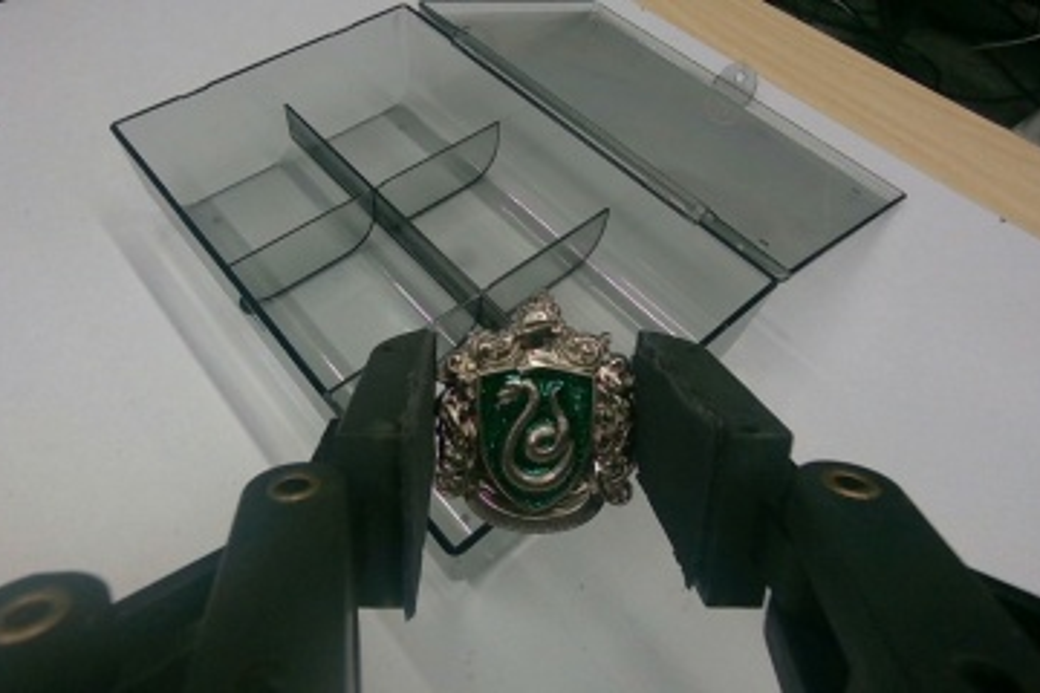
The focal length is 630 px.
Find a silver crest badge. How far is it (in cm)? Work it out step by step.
Pixel: (535, 397)
Endpoints: (437, 411), (631, 411)
Size in the image = 631 - 437 = 194 px
True size ~ 2.8 cm
Depth = focal length * true size / size in the image = 630 * 2.8 / 194 = 9.1 cm
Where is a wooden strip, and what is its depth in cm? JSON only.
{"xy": [975, 154], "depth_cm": 28.0}
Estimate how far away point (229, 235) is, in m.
0.238
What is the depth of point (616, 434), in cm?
9.1
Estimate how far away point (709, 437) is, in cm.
7.4
